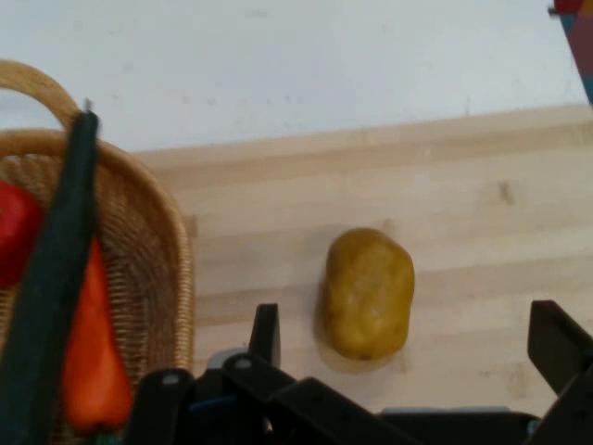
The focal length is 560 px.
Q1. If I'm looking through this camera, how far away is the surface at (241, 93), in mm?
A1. Maybe 534 mm.

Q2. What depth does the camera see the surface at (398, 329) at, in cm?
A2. It's roughly 35.1 cm from the lens.

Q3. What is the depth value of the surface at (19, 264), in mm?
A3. Its depth is about 391 mm.

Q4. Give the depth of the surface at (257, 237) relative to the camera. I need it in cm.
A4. That's 43.2 cm.

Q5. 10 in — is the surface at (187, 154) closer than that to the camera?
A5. no

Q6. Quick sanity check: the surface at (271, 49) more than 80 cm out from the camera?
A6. no

